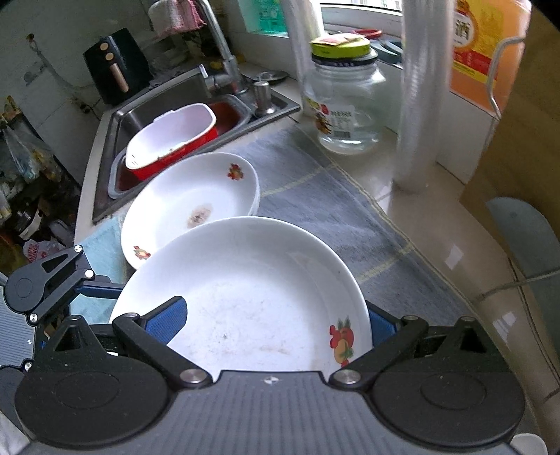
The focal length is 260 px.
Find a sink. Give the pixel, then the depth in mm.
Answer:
(116,119), 722 mm

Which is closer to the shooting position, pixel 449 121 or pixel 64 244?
pixel 449 121

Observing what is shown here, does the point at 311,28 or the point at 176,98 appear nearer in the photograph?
the point at 311,28

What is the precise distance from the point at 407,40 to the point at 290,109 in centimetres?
28.5

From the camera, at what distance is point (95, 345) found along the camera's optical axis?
6.2 centimetres

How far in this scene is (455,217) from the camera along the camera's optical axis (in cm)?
23.9

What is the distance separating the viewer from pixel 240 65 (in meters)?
0.659

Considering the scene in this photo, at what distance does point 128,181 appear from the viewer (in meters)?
0.464

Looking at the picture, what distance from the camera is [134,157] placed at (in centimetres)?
48.9

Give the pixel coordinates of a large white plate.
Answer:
(245, 287)

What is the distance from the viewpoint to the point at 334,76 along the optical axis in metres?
0.252

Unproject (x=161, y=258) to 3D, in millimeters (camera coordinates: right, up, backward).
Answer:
(-77, -12, -172)

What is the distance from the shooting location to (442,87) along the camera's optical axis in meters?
0.160

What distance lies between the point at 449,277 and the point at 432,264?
23 millimetres

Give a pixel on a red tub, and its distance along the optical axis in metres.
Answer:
(172,140), 0.558 metres

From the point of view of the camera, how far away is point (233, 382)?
0.177 ft

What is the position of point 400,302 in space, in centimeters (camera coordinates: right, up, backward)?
(11.6, -5.4, -20.8)

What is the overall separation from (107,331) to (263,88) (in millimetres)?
449

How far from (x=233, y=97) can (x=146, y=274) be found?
1.623 ft

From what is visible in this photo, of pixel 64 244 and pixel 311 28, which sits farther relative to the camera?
pixel 64 244
